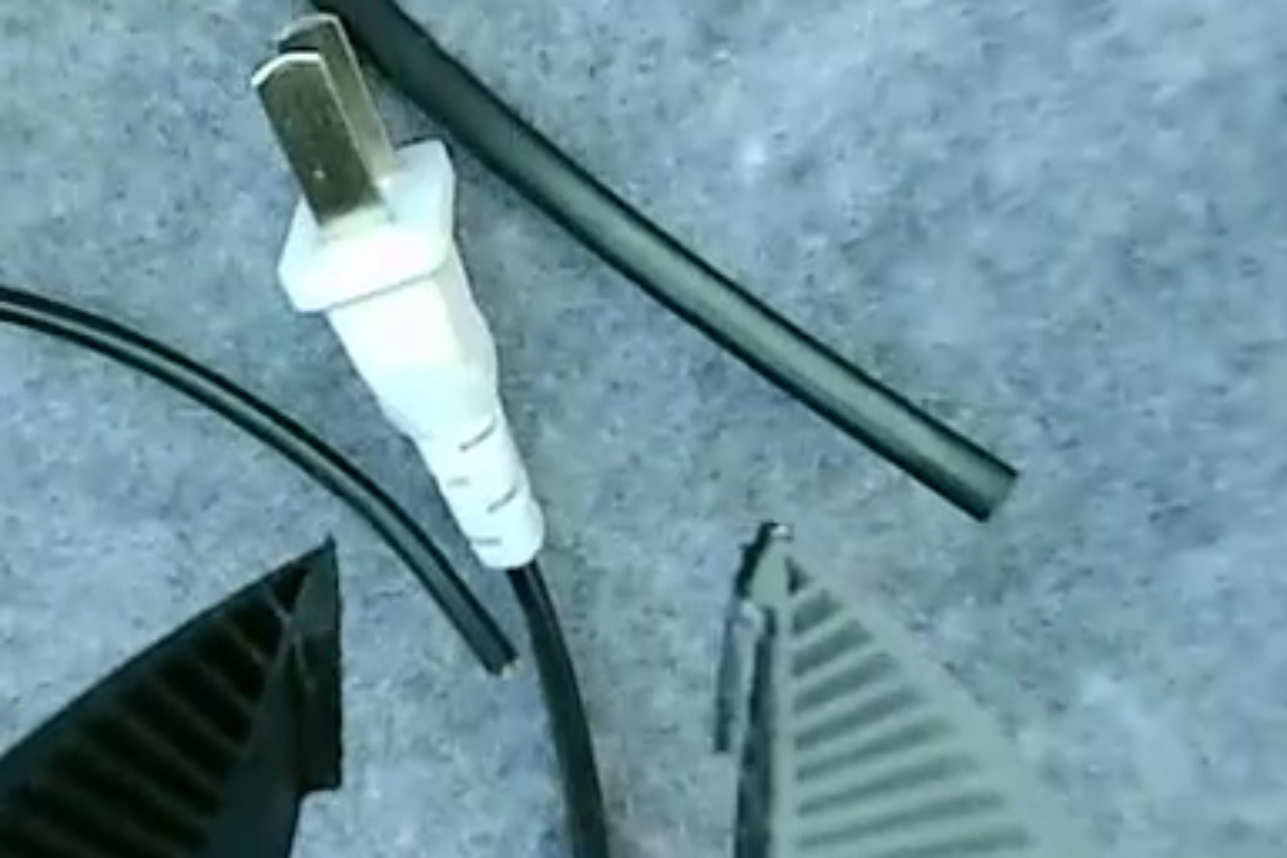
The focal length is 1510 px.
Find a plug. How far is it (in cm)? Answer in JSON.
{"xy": [370, 263], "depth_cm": 12.4}
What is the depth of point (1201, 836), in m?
0.16
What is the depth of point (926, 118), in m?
0.14
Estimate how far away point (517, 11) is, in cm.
13.5
